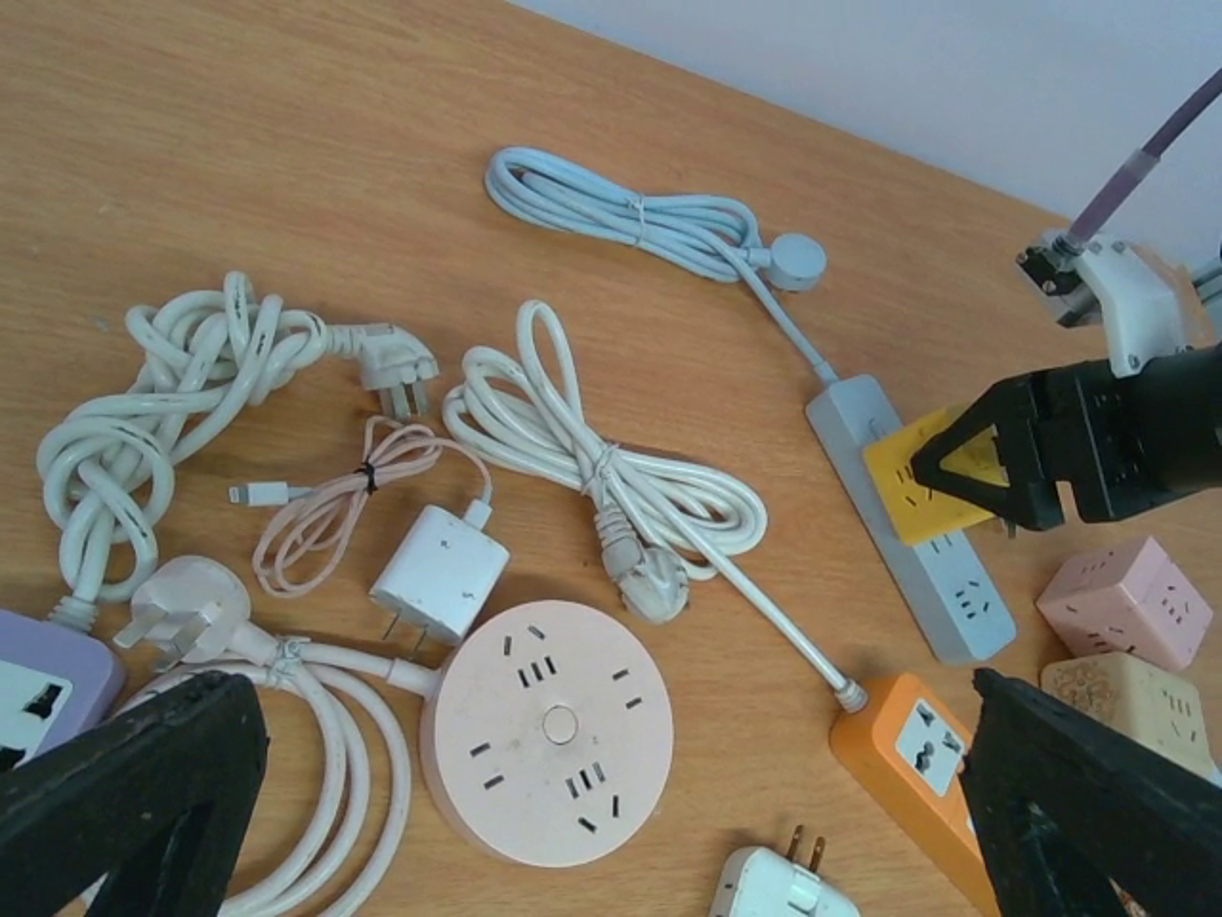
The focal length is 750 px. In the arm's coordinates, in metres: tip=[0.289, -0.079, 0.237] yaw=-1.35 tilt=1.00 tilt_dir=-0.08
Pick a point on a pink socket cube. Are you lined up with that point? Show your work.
Pink socket cube: at (1121, 597)
Going straight down, the gripper lands at: (358, 795)
Gap right in the image ≈ 0.400 m
Gap up in the image ≈ 0.113 m
Image right, in the arm's axes = (cos(yaw), sin(yaw)) = (cos(-1.35), sin(-1.35)) = (0.219, -0.976)
Image up, in the arm's axes = (-sin(yaw), cos(yaw)) = (0.976, 0.219)
Move = gap right × image right + gap up × image up = 0.400 × (0.219, -0.976) + 0.113 × (0.976, 0.219) = (0.198, -0.366) m
Goal = tip + move = (0.289, -0.079) + (0.198, -0.366) = (0.487, -0.445) m
Distance to move = √(0.198² + (-0.366)²) = 0.416 m
Lined up (within 0.02 m)? 0.416 ≥ 0.02, so no
